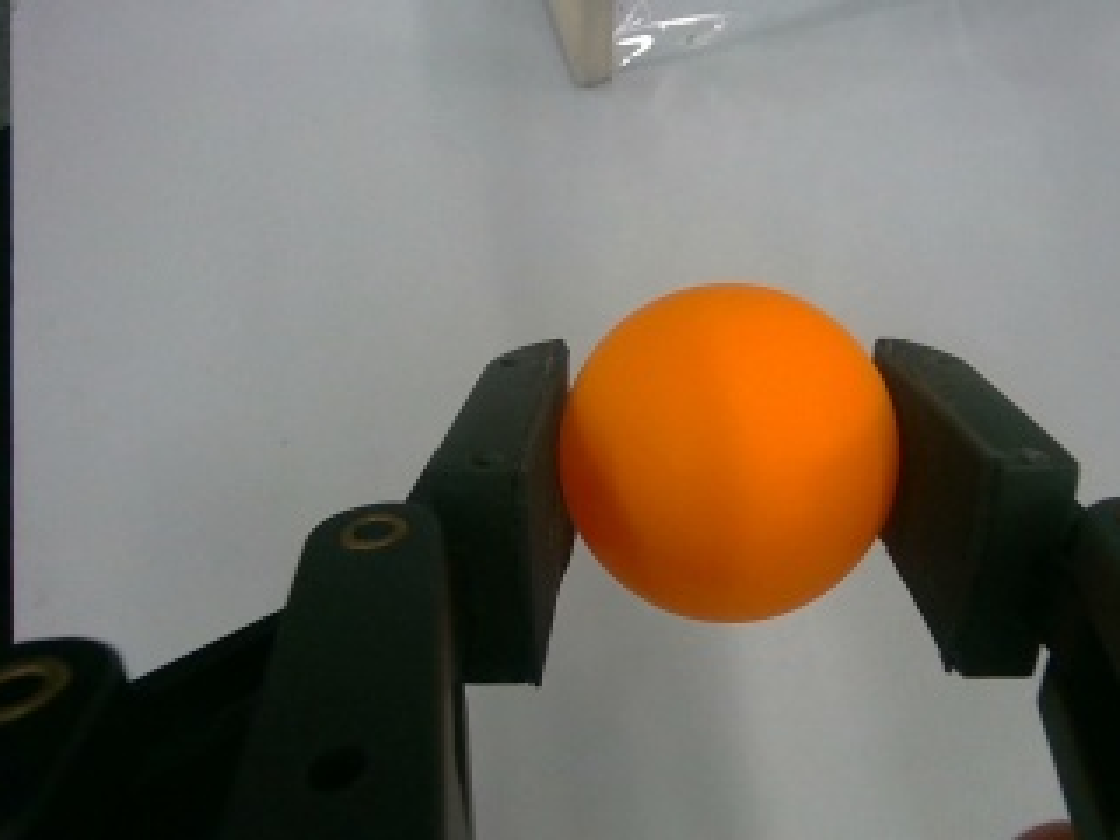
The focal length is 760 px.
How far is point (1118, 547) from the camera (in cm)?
6.8
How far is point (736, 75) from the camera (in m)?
0.22
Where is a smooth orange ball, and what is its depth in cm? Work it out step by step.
Position in the image: (726, 428)
Edges: (729, 285), (729, 621)
Apparent span = 621 - 285 = 336 px
Physical span ≈ 4.2 cm
Depth = focal length × physical span / apparent span = 760 × 4.2 / 336 = 9.5 cm
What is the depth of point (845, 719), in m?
0.18
